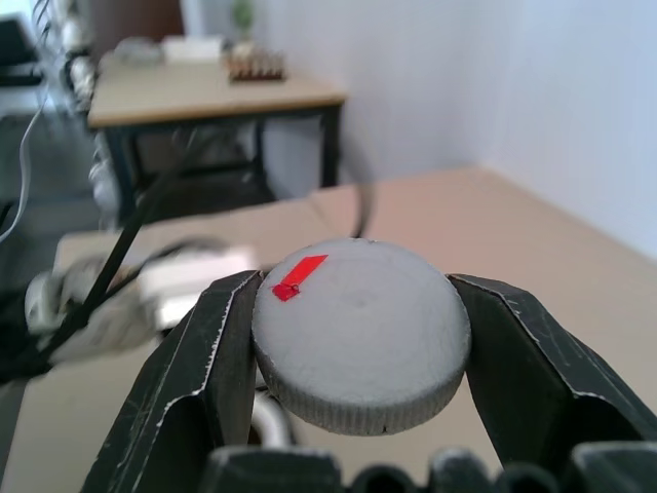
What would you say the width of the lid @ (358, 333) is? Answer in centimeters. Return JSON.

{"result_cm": 4.5}

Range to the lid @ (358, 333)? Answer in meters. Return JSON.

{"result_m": 0.084}

